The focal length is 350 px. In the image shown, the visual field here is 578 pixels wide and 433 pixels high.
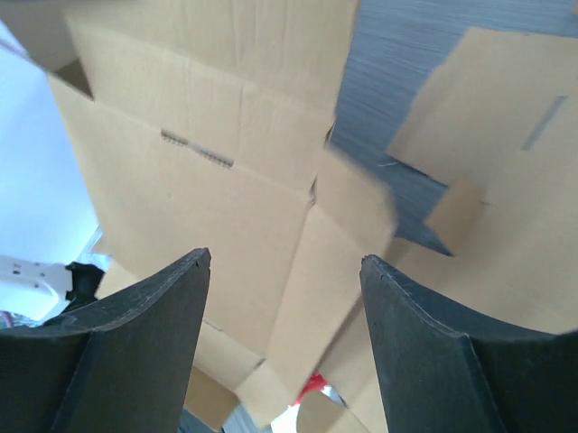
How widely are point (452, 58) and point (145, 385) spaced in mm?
448

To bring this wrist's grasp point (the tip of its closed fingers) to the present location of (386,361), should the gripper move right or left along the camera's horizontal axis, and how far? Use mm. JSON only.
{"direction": "right", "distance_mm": 33}

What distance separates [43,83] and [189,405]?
1.908 ft

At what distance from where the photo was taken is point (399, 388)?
96 mm

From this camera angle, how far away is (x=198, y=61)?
0.657 feet

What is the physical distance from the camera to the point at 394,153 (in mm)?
408

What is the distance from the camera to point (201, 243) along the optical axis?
31.6cm

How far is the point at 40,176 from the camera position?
2.227ft

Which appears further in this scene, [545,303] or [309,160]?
[545,303]

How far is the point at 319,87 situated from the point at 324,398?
30.5cm

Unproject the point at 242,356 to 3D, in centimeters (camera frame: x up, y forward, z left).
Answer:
(-16.6, 41.7, 5.7)

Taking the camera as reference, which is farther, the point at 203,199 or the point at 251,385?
the point at 251,385

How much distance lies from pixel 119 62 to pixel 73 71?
0.062 meters

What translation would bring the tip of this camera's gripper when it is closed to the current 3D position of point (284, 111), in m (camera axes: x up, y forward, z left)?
(0.076, 0.045, 0.001)

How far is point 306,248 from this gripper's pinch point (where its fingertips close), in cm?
10.1

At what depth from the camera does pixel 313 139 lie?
0.643 ft

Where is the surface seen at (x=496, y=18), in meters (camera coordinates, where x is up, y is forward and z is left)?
(0.220, 0.390, -0.229)

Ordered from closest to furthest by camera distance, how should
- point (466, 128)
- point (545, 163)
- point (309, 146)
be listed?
point (309, 146), point (545, 163), point (466, 128)

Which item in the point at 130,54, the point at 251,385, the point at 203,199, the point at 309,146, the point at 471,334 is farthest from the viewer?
the point at 251,385

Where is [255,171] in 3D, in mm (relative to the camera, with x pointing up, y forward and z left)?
(29, 232, 23)

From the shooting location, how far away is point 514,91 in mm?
351

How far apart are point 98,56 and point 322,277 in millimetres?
216

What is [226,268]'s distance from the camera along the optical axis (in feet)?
1.048

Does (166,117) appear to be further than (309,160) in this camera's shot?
Yes

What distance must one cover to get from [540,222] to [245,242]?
25.3cm

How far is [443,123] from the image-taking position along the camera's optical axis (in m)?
0.384

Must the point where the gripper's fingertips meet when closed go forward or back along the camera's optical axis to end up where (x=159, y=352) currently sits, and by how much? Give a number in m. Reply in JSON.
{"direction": "back", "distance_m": 0.056}
